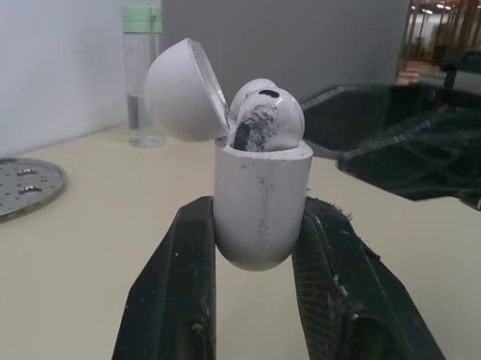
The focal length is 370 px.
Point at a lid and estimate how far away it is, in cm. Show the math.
Pixel: (140, 19)
Endpoints: (123, 19), (161, 19)
Apparent size = 161 − 123 = 38 px
Physical size ≈ 7.1 cm
Distance = focal length × physical size / apparent size = 370 × 7.1 / 38 = 69.1 cm
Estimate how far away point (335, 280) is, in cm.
6.3
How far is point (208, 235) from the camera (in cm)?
7.7
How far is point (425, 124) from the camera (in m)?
0.099
